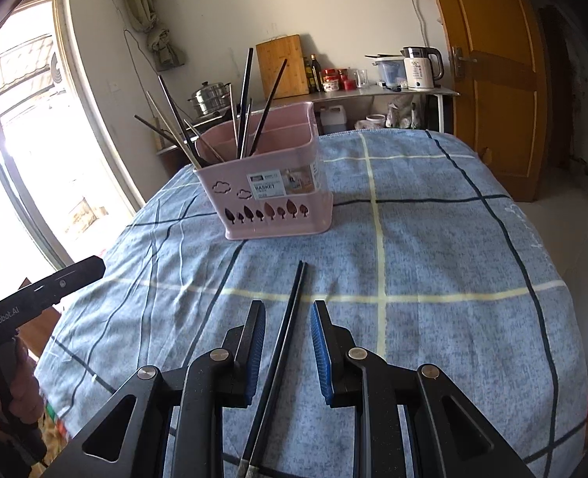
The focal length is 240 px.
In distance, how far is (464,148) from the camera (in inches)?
15.28

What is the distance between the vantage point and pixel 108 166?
1125 mm

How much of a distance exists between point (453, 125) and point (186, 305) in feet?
4.90

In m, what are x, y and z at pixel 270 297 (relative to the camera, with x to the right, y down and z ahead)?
(-0.023, 0.057, 0.231)

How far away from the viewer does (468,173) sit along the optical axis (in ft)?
1.01

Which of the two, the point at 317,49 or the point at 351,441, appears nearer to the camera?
the point at 351,441

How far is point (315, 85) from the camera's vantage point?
133.9cm

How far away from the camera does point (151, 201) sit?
544mm

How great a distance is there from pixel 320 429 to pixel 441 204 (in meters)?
0.28

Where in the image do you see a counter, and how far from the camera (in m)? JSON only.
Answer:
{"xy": [385, 92], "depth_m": 0.960}

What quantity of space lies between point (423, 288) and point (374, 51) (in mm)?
1607

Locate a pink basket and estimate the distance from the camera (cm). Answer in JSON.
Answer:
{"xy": [276, 192], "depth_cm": 26.8}

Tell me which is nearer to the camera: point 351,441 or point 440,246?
point 351,441

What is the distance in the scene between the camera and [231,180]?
0.27 meters

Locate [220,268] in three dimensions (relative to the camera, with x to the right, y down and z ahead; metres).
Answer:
(-0.089, 0.036, 0.280)

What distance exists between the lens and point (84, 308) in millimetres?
287

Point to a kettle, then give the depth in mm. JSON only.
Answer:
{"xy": [420, 67], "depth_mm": 810}

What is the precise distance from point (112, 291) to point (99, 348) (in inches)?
4.36

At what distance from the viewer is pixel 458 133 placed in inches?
41.17

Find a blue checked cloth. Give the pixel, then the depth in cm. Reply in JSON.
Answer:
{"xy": [444, 239], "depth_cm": 22.5}
